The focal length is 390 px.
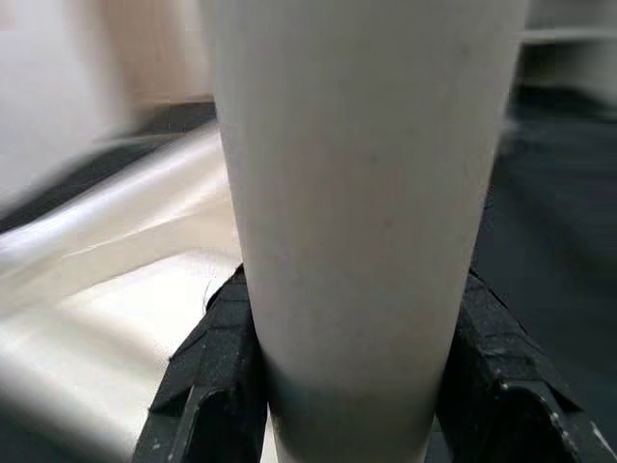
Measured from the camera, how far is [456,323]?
0.07 meters

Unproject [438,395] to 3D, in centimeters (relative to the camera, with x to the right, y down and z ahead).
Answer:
(2.3, 3.0, 7.0)

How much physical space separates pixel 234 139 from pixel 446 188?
0.092 feet

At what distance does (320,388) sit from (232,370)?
0.01 meters

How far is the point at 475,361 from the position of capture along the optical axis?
0.06 meters

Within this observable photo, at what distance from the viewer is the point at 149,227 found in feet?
1.01

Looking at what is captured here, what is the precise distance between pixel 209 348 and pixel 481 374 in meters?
0.04

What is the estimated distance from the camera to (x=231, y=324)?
6.6 cm

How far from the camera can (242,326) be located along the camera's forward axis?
6.6 centimetres

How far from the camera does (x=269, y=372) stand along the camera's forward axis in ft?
0.22

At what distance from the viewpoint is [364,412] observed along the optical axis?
0.06m

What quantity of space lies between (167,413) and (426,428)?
0.05 meters

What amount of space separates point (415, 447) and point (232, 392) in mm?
38

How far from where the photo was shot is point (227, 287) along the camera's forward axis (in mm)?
75

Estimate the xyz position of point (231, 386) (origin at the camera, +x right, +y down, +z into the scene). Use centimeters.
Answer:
(-1.1, 2.3, 5.8)

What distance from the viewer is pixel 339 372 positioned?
5.8 cm

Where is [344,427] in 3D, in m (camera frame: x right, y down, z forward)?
(0.006, 0.033, 0.064)

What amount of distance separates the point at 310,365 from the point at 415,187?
3.1cm
